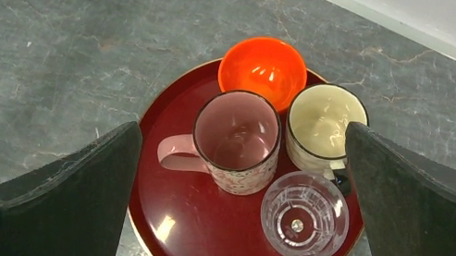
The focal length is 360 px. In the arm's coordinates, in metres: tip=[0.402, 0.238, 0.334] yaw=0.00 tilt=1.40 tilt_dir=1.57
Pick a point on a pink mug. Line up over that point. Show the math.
Pink mug: at (233, 142)
Going straight down, the gripper lands at: (254, 237)
Gap right in the picture ≈ -0.024 m
Gap up in the picture ≈ 0.110 m
Picture right, in the arm's axes = (cos(yaw), sin(yaw)) = (cos(0.00), sin(0.00)) = (1.000, 0.000)
Picture up, in the arm's axes = (-sin(yaw), cos(yaw)) = (0.000, 1.000)
Move = gap right × picture right + gap up × picture up = -0.024 × (1.000, 0.000) + 0.110 × (0.000, 1.000) = (-0.024, 0.110) m
Target = tip + move = (0.402, 0.238) + (-0.024, 0.110) = (0.378, 0.348) m
Length of the move = √((-0.024)² + 0.110²) = 0.113 m
Lined up before moving (within 0.02 m)? 0.113 ≥ 0.02, so no
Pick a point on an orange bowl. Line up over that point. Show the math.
Orange bowl: at (265, 67)
Going straight down, the gripper lands at: (254, 237)
Gap right in the picture ≈ 0.020 m
Gap up in the picture ≈ 0.207 m
Picture right, in the arm's axes = (cos(yaw), sin(yaw)) = (cos(0.00), sin(0.00)) = (1.000, 0.000)
Picture up, in the arm's axes = (-sin(yaw), cos(yaw)) = (0.000, 1.000)
Move = gap right × picture right + gap up × picture up = 0.020 × (1.000, 0.000) + 0.207 × (0.000, 1.000) = (0.020, 0.207) m
Target = tip + move = (0.402, 0.238) + (0.020, 0.207) = (0.422, 0.445) m
Length of the move = √(0.020² + 0.207²) = 0.208 m
Lined up before moving (within 0.02 m)? 0.208 ≥ 0.02, so no
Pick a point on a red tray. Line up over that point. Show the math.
Red tray: at (200, 232)
Going straight down, the gripper lands at: (254, 237)
Gap right in the picture ≈ -0.063 m
Gap up in the picture ≈ 0.006 m
Picture right, in the arm's axes = (cos(yaw), sin(yaw)) = (cos(0.00), sin(0.00)) = (1.000, 0.000)
Picture up, in the arm's axes = (-sin(yaw), cos(yaw)) = (0.000, 1.000)
Move = gap right × picture right + gap up × picture up = -0.063 × (1.000, 0.000) + 0.006 × (0.000, 1.000) = (-0.063, 0.006) m
Target = tip + move = (0.402, 0.238) + (-0.063, 0.006) = (0.339, 0.244) m
Length of the move = √((-0.063)² + 0.006²) = 0.063 m
Lined up before moving (within 0.02 m)? 0.063 ≥ 0.02, so no
